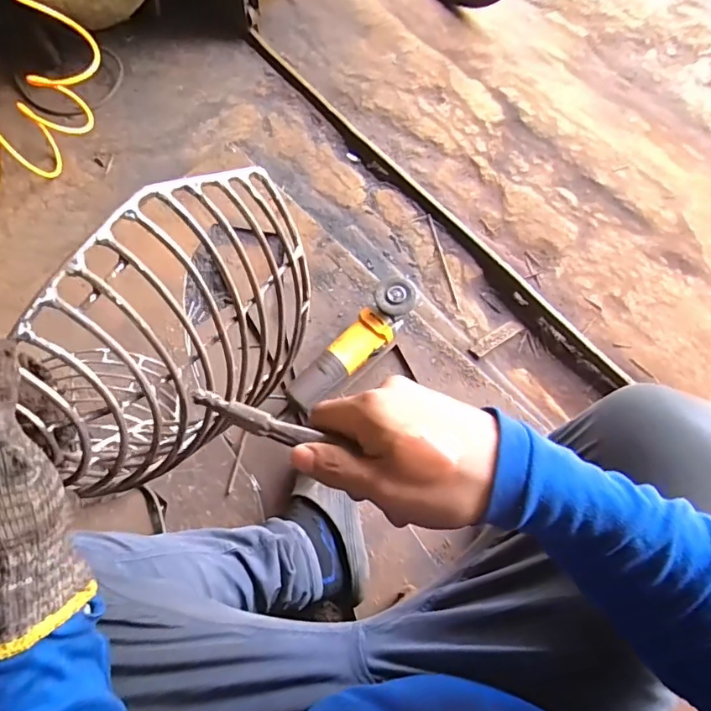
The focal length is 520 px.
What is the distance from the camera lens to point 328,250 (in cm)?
96.7

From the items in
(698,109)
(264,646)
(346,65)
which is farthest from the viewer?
(698,109)

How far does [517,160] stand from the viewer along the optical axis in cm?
113.1

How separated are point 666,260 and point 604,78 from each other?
2.008 feet

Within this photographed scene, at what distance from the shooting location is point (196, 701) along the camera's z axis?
406 millimetres

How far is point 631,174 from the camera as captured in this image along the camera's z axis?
116.0 centimetres

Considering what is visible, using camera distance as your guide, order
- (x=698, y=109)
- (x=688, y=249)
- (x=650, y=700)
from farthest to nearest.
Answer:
(x=698, y=109), (x=688, y=249), (x=650, y=700)

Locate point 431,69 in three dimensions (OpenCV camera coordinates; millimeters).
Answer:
(173, -655, 1222)

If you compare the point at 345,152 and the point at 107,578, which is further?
the point at 345,152

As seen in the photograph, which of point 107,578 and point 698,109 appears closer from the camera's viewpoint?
point 107,578

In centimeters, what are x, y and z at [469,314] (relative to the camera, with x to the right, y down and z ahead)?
(20.9, -7.4, 97.2)

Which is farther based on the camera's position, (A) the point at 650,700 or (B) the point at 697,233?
(B) the point at 697,233

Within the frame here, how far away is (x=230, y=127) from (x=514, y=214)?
2.064 feet

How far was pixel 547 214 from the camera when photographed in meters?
1.06

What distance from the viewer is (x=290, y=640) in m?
0.45

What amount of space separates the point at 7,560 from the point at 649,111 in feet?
5.19

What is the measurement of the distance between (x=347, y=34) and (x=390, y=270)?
64.5 centimetres

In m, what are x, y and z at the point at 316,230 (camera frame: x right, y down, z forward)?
(-0.076, -0.234, 0.979)

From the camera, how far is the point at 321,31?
124.0 cm

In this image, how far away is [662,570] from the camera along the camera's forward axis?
274 mm

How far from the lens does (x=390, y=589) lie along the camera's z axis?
76.5 cm

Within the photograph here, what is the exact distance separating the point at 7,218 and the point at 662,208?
1.33 meters

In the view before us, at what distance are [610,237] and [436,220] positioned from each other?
35.3cm
